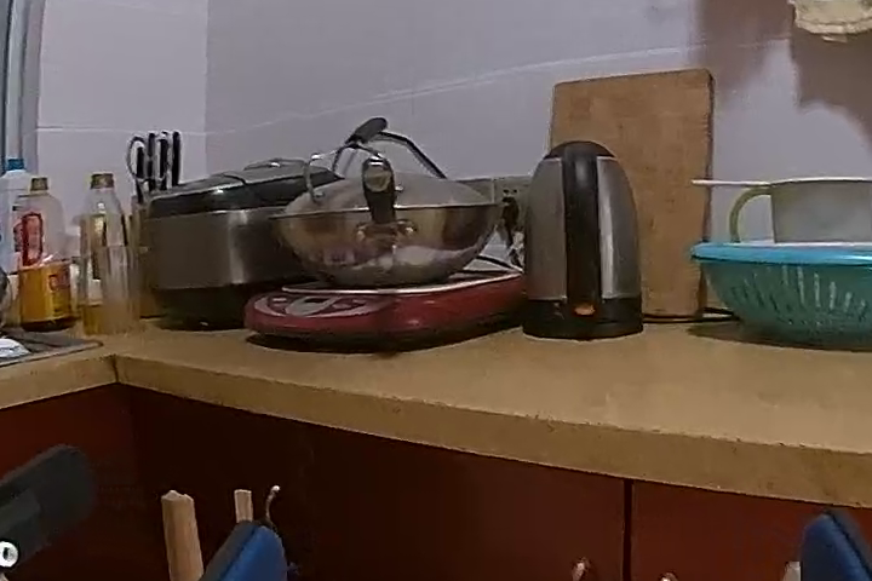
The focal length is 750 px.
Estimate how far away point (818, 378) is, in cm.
63.9
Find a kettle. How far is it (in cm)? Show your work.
Pixel: (583, 229)
Endpoints: (525, 240), (638, 240)
Size in pixels = 638 - 525 = 113 px
Real size ≈ 13.5 cm
Depth = focal length · real size / size in pixels = 750 · 13.5 / 113 = 89.6 cm
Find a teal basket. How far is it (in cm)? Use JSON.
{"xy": [785, 288], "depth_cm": 75.5}
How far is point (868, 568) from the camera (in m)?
0.101
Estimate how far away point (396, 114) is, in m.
1.306
